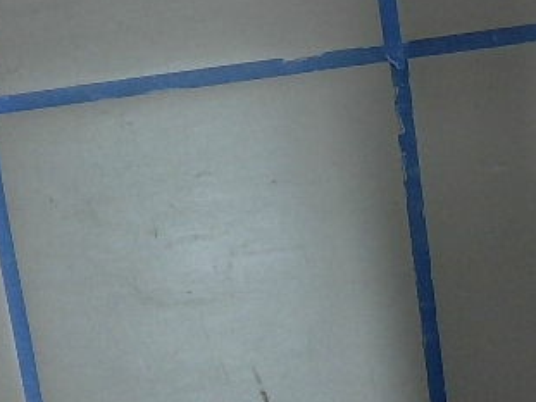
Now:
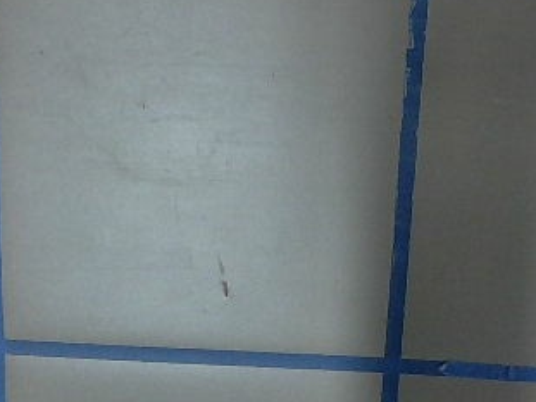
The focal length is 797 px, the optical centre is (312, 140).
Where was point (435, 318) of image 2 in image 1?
[477, 392]
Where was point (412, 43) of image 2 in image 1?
[402, 128]
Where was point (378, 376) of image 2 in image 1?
out of view
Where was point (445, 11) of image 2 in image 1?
[428, 92]
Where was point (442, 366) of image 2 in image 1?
out of view
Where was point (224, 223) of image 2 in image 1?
[253, 333]
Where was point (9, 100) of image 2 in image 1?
[27, 251]
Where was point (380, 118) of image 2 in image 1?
[385, 205]
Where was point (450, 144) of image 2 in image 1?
[458, 218]
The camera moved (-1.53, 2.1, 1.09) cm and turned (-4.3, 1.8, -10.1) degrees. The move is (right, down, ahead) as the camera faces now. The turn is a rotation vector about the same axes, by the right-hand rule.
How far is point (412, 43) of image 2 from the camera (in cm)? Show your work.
Match in image 1: (402, 128)
Lens distortion: small
Without the rotation = (402, 128) rotated by (4.3, -1.8, 10.1) degrees = (383, 82)
Shift in y = 82 − 43 = 39 px
Pixels from centre = 82 − 140 = -58 px
Depth = (focal length × move down − pixels from centre × move ahead) / shift = (797 × 2.1 − (-58) × 1.09) / 39 = (1673.7 − (-63.22)) / 39 = 1736.92 / 39 = 44.5 cm
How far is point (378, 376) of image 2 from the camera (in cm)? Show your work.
Match in image 1: out of view, so can't triangulate
Estimated depth ≈ 48.9 cm
